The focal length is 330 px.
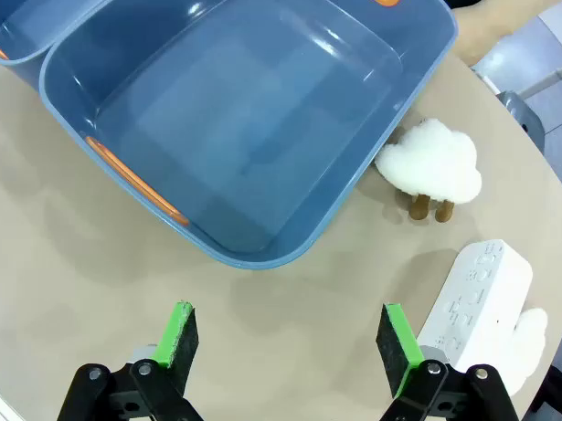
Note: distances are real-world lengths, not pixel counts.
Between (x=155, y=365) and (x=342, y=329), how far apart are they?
0.189 metres

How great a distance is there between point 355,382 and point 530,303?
0.233 meters

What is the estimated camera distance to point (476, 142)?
308 millimetres

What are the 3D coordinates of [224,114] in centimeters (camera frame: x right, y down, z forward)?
(-4.7, -8.0, 26.4)

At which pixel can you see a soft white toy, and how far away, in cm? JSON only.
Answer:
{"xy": [529, 333], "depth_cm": 24.8}

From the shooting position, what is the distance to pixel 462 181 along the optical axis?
25.0 centimetres

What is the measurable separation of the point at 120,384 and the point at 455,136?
292mm

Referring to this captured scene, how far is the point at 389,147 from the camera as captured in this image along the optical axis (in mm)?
270

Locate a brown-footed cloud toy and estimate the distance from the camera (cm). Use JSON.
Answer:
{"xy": [430, 165], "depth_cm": 24.9}

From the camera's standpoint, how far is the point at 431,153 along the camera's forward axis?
0.249 metres

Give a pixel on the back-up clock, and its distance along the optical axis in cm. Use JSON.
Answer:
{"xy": [472, 302], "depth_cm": 22.0}

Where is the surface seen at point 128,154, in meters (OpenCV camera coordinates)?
(-0.123, -0.045, 0.246)

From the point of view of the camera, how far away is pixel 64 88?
0.183 m

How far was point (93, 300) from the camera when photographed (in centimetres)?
22.8

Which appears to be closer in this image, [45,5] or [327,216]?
[327,216]

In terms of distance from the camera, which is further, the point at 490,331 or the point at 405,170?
the point at 405,170

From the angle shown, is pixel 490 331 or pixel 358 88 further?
pixel 358 88

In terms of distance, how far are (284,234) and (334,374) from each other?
130 mm

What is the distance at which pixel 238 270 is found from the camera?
0.250 metres

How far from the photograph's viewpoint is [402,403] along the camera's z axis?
8.4 centimetres
